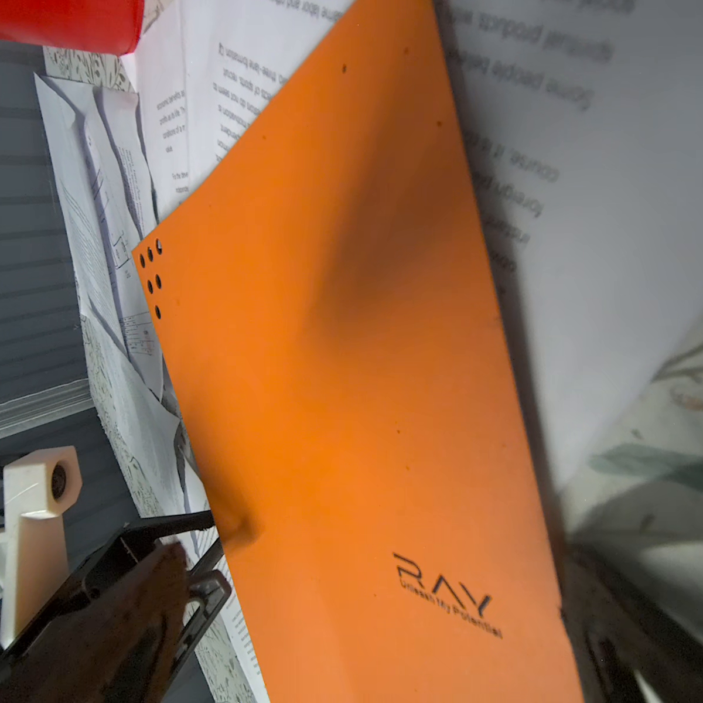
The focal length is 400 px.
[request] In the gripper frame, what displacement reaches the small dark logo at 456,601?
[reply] Right by 2.7 cm, down by 3.9 cm, forward by 1.6 cm.
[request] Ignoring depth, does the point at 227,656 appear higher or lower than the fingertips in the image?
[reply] Lower.
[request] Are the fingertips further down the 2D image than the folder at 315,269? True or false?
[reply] True.
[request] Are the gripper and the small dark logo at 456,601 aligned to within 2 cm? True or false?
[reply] False.
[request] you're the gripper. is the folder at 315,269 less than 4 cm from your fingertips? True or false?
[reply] False.
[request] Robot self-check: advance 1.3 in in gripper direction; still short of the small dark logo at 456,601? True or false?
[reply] False.
